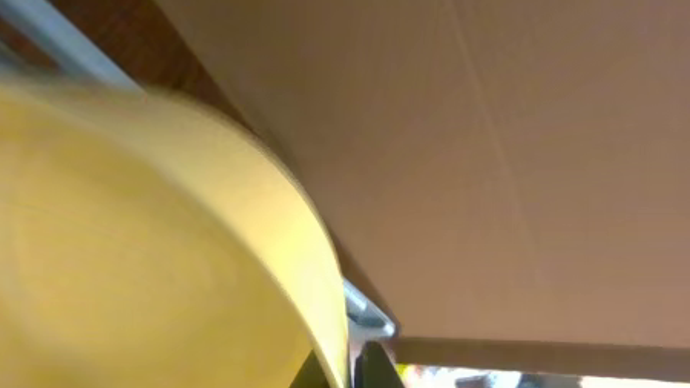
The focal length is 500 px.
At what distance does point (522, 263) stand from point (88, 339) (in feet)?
1.256

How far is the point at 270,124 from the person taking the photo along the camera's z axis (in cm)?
40.1

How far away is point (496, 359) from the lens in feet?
1.814

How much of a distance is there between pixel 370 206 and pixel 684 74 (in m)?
0.249

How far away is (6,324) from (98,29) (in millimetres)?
216

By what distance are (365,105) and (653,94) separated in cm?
18.3

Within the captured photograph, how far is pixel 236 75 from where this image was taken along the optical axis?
371 mm

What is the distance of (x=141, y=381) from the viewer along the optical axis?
0.141 m

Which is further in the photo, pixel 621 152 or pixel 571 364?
pixel 571 364

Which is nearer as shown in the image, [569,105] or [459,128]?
[569,105]

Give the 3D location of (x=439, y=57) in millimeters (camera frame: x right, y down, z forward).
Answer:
(61, -88, 318)

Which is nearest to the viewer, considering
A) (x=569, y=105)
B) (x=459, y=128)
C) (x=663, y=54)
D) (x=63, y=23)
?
(x=63, y=23)

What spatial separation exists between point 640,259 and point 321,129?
0.276 metres

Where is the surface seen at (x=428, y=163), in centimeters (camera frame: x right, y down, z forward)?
(6.5, -2.4, 38.8)

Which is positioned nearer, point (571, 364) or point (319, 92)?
point (319, 92)

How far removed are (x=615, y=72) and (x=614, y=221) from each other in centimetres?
13.4

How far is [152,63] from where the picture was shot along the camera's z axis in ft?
1.063

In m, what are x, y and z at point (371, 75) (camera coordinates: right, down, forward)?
(0.019, -0.082, 0.342)

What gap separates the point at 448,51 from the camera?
313mm

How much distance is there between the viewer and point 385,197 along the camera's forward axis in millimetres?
430

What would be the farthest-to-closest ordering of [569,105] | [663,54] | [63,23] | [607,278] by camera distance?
[607,278], [569,105], [663,54], [63,23]

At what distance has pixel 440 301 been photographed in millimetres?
525

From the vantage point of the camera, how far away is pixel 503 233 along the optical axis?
42.5cm
